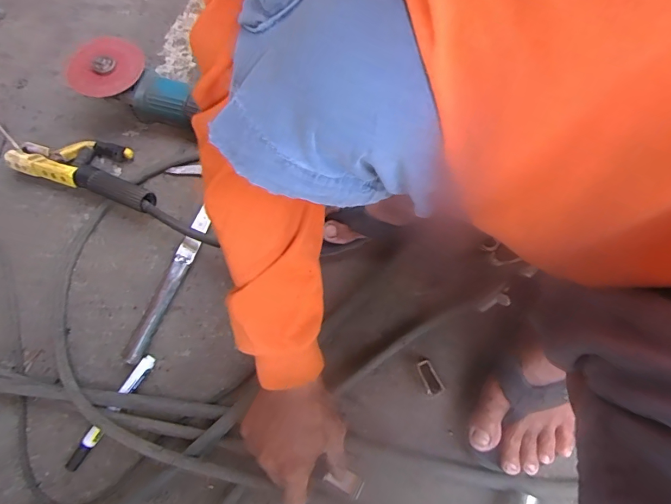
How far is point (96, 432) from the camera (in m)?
0.493
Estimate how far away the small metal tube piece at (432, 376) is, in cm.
49.1
